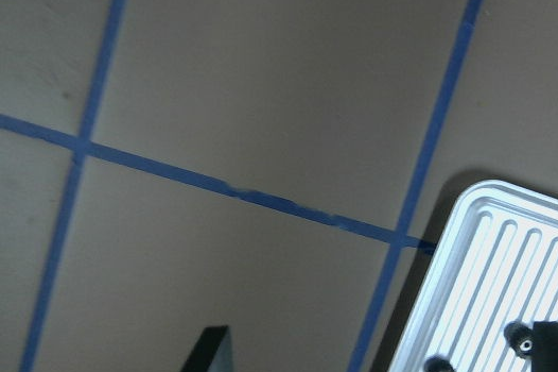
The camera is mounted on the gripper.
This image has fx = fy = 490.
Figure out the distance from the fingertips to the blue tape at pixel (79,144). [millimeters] About 288 millimeters.
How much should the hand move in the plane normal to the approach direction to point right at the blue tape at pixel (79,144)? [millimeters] Move 203 millimeters left and 48 millimeters up.
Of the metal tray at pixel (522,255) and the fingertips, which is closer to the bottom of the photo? The fingertips are closer to the bottom edge than the metal tray at pixel (522,255).
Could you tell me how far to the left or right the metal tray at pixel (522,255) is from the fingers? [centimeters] 12.3 centimeters right or so.
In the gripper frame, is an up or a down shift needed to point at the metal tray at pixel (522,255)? It's down.
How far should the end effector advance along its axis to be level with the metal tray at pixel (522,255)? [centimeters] 21.2 centimeters along the approach axis.
